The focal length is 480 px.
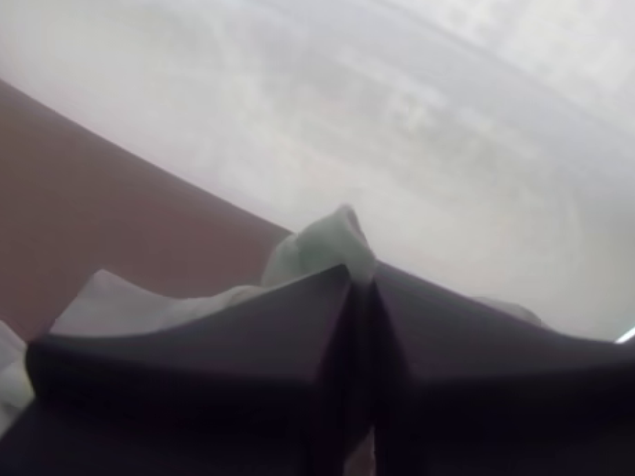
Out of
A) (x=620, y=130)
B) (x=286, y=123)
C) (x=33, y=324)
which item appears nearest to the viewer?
(x=33, y=324)

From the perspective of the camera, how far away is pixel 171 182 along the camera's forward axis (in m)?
0.51

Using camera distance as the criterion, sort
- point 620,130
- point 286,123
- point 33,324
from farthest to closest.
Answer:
point 286,123 > point 620,130 > point 33,324

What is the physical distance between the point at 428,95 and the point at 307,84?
147 millimetres

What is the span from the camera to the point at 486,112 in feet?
1.68

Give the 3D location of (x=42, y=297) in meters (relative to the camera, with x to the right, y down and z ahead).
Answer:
(-0.249, 0.064, 0.377)

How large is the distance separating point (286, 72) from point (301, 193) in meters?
0.18

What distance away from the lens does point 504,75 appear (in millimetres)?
474

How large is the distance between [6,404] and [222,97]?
0.45 meters

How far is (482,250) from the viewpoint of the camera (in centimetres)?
66.0

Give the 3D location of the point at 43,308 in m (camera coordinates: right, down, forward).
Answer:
(-0.244, 0.073, 0.372)

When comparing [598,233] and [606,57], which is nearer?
[606,57]

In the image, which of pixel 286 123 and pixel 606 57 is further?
pixel 286 123

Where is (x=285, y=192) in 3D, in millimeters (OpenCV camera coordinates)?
(-46, -64, 676)

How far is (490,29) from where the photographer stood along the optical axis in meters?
0.44

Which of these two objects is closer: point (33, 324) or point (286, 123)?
point (33, 324)

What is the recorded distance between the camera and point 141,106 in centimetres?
63.6

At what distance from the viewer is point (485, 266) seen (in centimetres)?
68.1

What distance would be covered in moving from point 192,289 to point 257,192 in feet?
0.89

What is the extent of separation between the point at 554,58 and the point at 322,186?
347mm

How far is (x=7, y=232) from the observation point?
39.6cm

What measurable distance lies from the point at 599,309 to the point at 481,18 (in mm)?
534

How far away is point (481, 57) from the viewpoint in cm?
46.8
